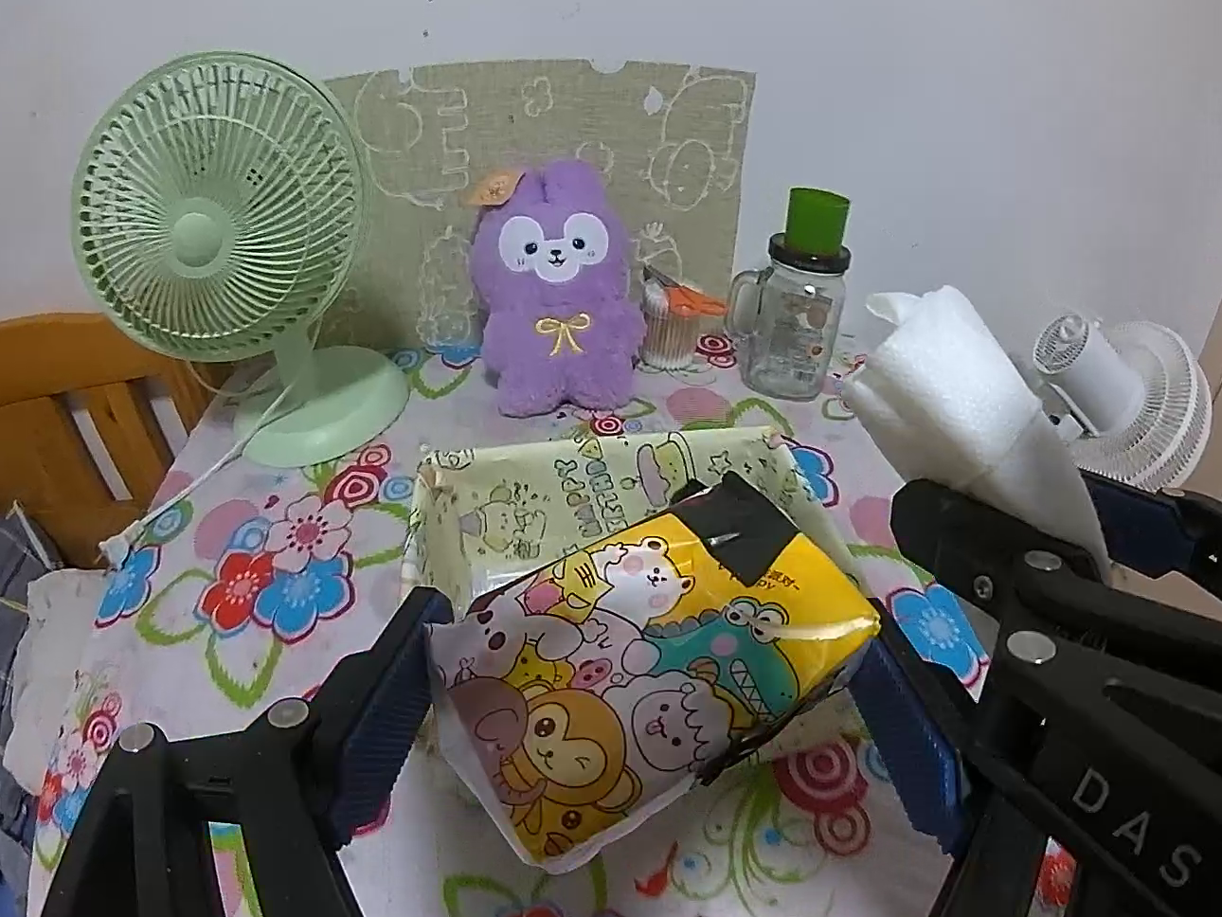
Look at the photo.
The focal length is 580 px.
Measure the straight-line distance from the white cloth at (x=944, y=404) to the purple plush toy at (x=566, y=332). Answer in centimeters.
=> 39.3
What's the minimum gripper opening that fits around the purple plush toy at (x=566, y=332)? Answer in centimeters.
=> 12.4
Which object lies further away from the lens, the white cloth at (x=944, y=404) or the purple plush toy at (x=566, y=332)?
=> purple plush toy
distance from camera to the green desk fan at (x=218, y=187)? Answer in centimeters.
=> 24.8
